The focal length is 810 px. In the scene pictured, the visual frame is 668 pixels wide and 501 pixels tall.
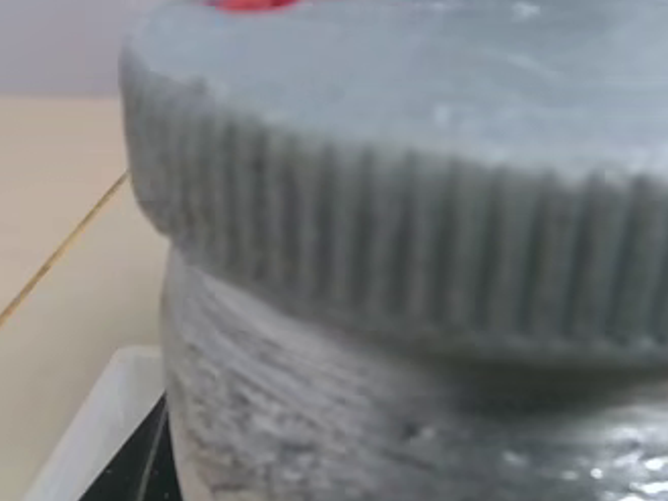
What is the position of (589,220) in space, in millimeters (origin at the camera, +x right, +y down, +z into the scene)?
(15, -2, 47)

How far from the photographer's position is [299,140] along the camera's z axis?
5.0 centimetres

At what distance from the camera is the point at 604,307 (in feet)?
0.164

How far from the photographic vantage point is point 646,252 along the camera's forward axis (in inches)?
1.89

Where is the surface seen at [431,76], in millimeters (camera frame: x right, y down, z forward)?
(7, -13, 59)

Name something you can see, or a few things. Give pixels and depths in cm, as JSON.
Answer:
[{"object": "lid", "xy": [549, 155], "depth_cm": 4.7}]

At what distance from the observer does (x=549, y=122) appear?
0.168ft

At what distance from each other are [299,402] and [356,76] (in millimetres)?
24

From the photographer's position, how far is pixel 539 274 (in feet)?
0.162

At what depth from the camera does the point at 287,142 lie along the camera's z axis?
50 millimetres

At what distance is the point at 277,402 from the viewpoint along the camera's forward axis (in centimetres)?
5.9

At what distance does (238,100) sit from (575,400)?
1.21 inches

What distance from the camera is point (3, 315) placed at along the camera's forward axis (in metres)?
0.372
